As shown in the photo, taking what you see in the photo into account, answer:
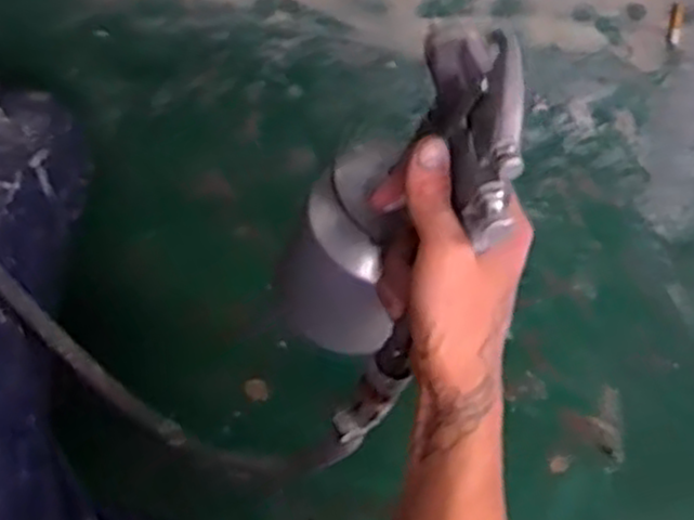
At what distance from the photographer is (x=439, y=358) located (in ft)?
1.294

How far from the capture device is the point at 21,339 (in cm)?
56.4

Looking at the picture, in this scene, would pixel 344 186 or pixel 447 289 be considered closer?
pixel 447 289

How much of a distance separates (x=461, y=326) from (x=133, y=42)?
587mm

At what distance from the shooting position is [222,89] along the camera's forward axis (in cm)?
83.8

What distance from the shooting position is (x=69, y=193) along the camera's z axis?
0.679 metres

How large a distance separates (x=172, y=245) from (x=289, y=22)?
0.264 metres

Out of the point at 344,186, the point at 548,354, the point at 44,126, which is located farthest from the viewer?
the point at 548,354

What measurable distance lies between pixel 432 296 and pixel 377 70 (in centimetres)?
49.3

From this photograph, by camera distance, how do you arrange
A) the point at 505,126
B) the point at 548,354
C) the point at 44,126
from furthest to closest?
the point at 548,354 → the point at 44,126 → the point at 505,126

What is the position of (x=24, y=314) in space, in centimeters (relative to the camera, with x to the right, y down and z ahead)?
(-22.2, 3.8, 56.2)

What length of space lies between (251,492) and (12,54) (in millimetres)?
502

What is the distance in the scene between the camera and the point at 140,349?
2.645ft

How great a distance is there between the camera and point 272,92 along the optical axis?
0.834 metres

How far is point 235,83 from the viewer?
32.95 inches

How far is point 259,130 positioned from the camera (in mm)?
832

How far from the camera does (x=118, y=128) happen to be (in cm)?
83.2

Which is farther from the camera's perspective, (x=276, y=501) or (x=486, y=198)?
(x=276, y=501)

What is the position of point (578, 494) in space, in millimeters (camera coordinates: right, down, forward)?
(203, 205, 729)

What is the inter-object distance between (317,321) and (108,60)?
0.427 m

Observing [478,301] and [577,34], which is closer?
[478,301]

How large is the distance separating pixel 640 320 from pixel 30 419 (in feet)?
1.788

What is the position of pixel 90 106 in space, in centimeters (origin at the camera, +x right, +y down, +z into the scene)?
(-26.3, -15.7, 83.1)
